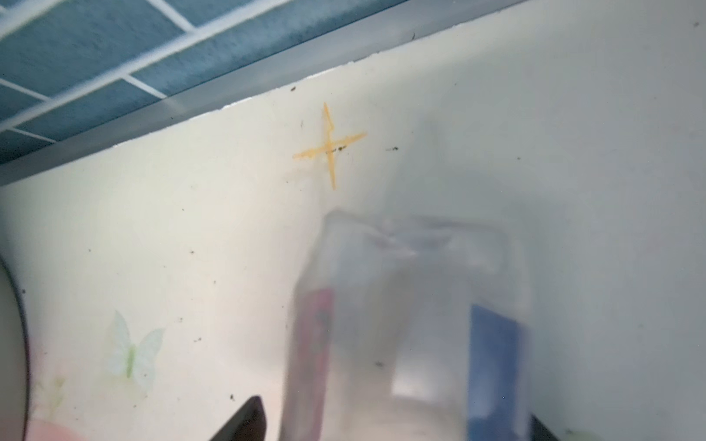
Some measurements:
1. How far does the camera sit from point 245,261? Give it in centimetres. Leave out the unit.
14.1
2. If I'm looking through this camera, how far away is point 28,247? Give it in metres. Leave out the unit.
0.216
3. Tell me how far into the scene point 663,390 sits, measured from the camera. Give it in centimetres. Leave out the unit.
7.4
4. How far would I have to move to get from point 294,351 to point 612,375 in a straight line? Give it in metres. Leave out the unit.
0.112
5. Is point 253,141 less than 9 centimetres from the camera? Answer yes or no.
No
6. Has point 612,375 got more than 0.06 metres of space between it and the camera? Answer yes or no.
Yes
